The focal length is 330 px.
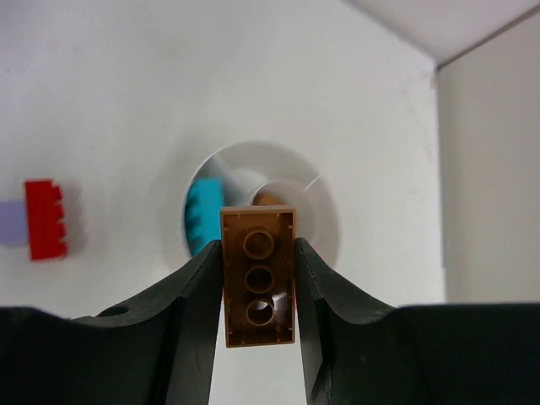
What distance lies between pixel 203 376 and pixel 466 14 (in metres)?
0.68

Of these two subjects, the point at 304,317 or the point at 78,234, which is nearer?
the point at 304,317

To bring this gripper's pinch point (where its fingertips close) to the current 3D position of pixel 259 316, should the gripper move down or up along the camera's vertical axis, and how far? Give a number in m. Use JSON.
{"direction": "down", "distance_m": 0.028}

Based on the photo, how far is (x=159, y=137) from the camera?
34.6 centimetres

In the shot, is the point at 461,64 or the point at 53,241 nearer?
the point at 53,241

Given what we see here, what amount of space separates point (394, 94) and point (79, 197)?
0.48 metres

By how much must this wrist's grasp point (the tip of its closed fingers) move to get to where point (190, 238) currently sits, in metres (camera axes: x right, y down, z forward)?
(-0.058, 0.007, 0.110)

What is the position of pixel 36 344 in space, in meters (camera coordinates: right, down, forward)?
(-0.025, 0.015, 0.035)

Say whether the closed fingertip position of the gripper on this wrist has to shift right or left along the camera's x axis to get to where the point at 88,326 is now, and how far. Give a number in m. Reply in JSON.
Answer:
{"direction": "left", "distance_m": 0.018}

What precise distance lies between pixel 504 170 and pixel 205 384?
0.55 meters

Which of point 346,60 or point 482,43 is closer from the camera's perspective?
point 346,60

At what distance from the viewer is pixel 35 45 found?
31.0 cm

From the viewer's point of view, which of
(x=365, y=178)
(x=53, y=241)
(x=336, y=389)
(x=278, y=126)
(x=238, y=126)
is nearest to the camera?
(x=336, y=389)

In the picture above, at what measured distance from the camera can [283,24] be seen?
464 millimetres

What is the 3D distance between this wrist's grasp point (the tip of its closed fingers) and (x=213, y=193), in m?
0.12

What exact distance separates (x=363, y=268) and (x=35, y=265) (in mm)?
355

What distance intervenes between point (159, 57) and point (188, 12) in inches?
3.12

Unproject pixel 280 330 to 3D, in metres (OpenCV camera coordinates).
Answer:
(0.004, 0.055, 0.146)

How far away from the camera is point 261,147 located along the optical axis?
297mm

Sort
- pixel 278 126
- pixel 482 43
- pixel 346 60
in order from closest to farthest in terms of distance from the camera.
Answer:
pixel 278 126
pixel 346 60
pixel 482 43

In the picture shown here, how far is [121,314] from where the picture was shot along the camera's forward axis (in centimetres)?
7.1

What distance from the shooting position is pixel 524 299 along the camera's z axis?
16.78 inches

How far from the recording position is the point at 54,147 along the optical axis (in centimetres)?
29.9

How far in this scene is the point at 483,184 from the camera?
516 mm

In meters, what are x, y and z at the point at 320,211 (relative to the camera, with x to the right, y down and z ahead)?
(0.047, 0.006, 0.323)

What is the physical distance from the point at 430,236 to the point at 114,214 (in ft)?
1.45

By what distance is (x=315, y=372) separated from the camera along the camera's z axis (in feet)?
0.28
